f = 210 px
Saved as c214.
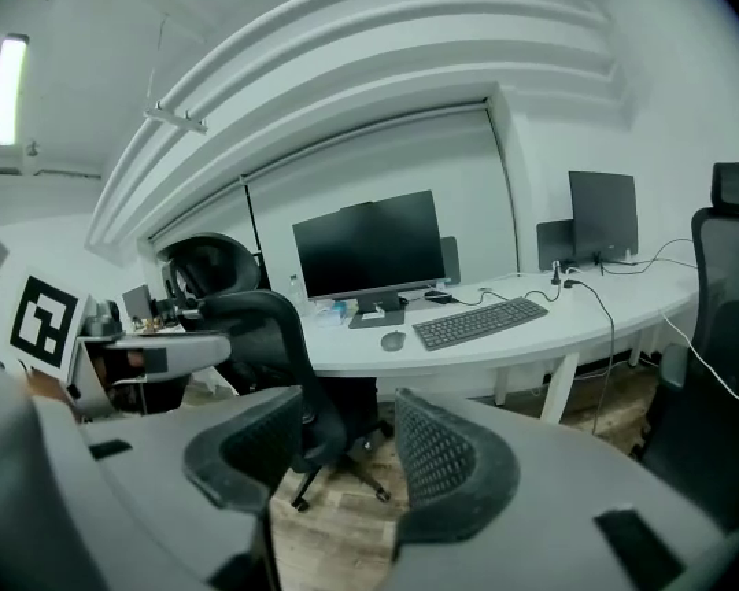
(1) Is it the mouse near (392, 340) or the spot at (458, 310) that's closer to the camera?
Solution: mouse near (392, 340)
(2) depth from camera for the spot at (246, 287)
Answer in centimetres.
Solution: 40.1
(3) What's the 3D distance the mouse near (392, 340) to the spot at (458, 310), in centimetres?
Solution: 30.2
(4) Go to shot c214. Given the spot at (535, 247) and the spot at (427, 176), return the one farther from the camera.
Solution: spot at (427, 176)
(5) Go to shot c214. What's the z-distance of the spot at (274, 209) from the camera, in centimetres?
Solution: 132.2
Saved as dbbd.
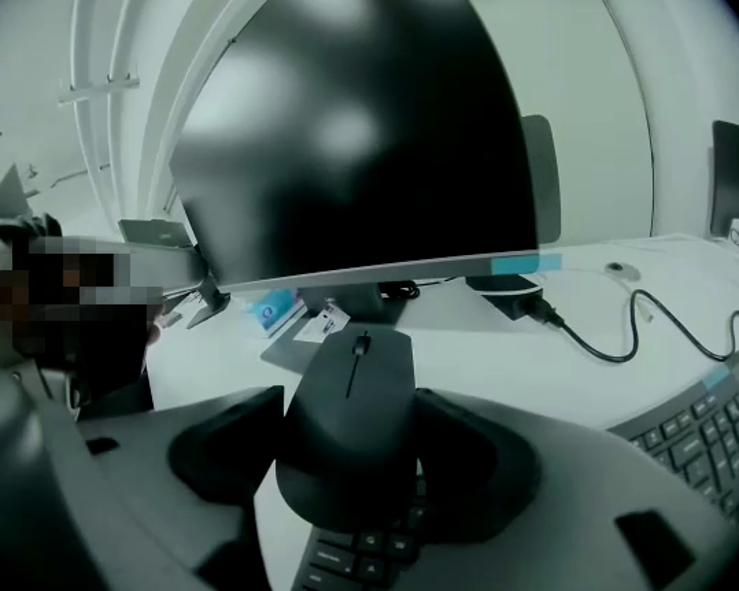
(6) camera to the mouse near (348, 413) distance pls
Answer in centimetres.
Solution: 8.9
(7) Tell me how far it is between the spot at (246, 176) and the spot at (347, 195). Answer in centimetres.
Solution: 14.2
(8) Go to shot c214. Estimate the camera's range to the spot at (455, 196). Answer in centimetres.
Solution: 110.1
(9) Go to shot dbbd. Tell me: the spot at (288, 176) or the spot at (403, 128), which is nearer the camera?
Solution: spot at (403, 128)
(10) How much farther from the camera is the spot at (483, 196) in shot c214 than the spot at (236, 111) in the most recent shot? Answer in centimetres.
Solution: 91.5
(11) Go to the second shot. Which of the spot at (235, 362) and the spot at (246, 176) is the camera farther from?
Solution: spot at (235, 362)
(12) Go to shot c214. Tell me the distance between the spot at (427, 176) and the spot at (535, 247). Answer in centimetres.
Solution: 71.2
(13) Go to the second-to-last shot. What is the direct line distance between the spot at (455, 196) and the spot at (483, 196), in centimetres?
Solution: 16.4
